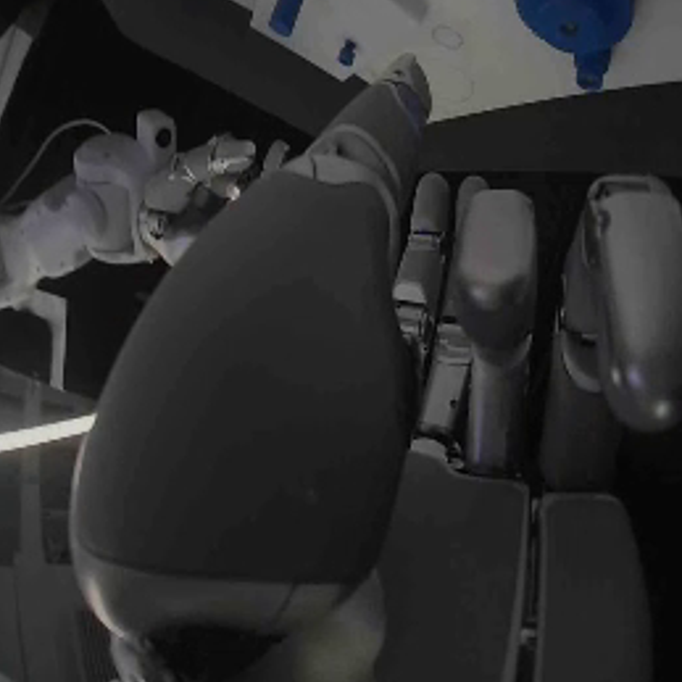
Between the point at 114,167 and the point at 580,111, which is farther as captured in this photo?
the point at 114,167

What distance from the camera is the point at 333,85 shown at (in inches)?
15.26

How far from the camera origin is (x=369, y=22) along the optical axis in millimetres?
203

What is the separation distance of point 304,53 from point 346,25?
0.09 metres

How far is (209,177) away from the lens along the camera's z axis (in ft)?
0.84

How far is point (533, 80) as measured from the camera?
204 millimetres

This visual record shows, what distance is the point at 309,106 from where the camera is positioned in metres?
0.50

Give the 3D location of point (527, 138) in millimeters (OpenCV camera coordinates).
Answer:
(191, -155, 303)

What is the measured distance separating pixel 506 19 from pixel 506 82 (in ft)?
0.22

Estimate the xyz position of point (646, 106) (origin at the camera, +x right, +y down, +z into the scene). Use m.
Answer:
(0.215, -0.115, 0.168)

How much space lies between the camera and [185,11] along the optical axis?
326mm

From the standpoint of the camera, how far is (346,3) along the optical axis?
0.633ft

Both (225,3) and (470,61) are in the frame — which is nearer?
(470,61)

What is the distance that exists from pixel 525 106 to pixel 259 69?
36.9 centimetres

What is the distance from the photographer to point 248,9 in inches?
10.40

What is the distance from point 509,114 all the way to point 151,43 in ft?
1.94

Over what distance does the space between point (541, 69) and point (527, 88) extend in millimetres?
27

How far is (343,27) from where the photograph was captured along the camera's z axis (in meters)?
0.22

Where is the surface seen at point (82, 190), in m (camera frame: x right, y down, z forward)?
(-0.263, -0.107, 0.290)

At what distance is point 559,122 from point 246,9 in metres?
0.32
